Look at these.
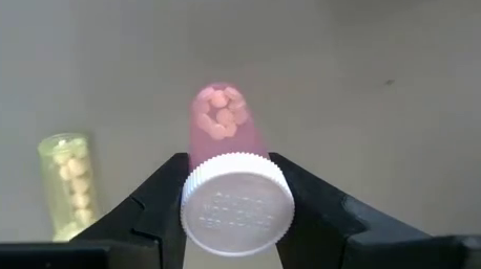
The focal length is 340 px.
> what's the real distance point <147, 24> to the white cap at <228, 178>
Point <147, 24> and the white cap at <228, 178> are 10.1 centimetres apart.
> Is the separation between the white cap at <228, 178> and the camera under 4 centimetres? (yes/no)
No
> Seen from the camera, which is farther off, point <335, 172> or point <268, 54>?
Given point <335, 172> and point <268, 54>, the farther one from the lens is point <335, 172>.
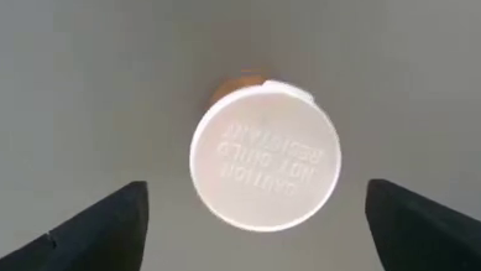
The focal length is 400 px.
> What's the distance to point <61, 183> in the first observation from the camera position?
Point <61, 183> in the first observation sits 17.2 centimetres from the camera.
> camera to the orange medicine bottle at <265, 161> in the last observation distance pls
The camera depth at the orange medicine bottle at <265, 161> in the last observation is 12.0 centimetres.
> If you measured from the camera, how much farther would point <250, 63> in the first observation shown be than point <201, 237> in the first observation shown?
The extra depth of point <250, 63> in the first observation shown over point <201, 237> in the first observation shown is 7.8 centimetres.
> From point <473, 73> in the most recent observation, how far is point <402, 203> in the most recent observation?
The distance separating point <473, 73> in the most recent observation and point <402, 203> in the most recent observation is roughly 12.1 centimetres.
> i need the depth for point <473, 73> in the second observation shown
The camera is separated from point <473, 73> in the second observation shown by 18.1 centimetres.
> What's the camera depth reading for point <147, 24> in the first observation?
Point <147, 24> in the first observation sits 14.7 centimetres from the camera.
